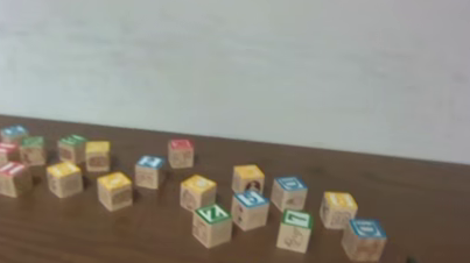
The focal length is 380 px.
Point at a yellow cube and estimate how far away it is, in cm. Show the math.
Location: (248, 178)
Endpoints: (233, 178), (264, 180)
Apparent size = √((264 − 233)² + (180 − 178)²) = 31 px
True size ≈ 3.7 cm
Depth = focal length × true size / apparent size = 380 × 3.7 / 31 = 45.4 cm
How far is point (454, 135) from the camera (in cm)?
57.5
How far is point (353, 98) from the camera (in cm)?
56.9
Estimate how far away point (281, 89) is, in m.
0.578
